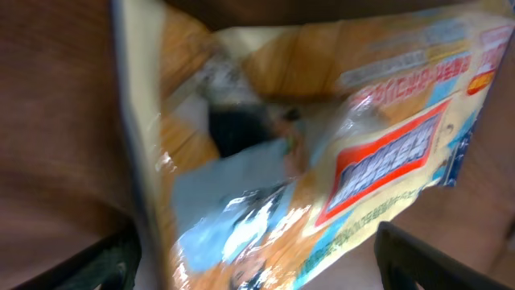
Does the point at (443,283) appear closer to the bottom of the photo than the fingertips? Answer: Yes.
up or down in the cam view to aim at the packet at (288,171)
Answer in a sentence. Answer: Aiming the end effector at the packet requires, in the camera image, a move up.
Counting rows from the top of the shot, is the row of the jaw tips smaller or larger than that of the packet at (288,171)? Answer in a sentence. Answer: The row number is larger for the jaw tips.
